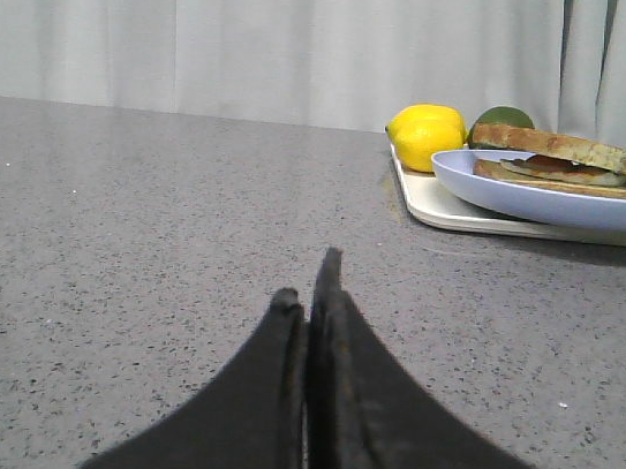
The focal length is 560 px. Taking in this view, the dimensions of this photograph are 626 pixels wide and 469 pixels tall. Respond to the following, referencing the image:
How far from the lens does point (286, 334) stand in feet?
0.329

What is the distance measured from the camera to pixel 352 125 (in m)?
0.780

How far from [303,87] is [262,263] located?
44.3cm

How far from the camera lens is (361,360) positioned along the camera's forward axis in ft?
0.295

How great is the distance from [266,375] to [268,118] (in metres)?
0.720

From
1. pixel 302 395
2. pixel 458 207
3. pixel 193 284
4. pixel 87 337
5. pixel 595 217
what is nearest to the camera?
pixel 302 395

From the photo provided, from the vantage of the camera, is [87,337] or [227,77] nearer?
[87,337]

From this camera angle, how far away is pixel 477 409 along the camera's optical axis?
0.843ft

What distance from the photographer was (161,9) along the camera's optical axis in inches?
28.48

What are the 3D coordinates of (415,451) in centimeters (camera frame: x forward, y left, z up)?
(6.6, -1.2, -2.5)

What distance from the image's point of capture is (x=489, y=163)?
0.534 meters

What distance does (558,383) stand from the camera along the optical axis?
0.280m

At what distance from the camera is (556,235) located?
1.449ft

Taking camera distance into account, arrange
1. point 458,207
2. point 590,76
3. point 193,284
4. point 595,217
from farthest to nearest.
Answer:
point 590,76 → point 458,207 → point 595,217 → point 193,284

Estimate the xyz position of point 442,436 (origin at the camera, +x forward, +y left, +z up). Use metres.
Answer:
(0.070, -0.016, -0.024)

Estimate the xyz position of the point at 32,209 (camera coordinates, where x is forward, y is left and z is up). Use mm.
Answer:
(432, 212, 19)

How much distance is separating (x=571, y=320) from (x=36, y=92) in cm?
73.8

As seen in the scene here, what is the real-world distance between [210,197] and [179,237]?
87 mm

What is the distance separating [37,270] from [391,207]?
0.927 ft

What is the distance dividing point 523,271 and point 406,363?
0.154 m

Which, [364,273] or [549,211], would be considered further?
[549,211]

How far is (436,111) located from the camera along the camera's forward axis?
2.037 feet

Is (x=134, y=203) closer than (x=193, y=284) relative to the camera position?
No
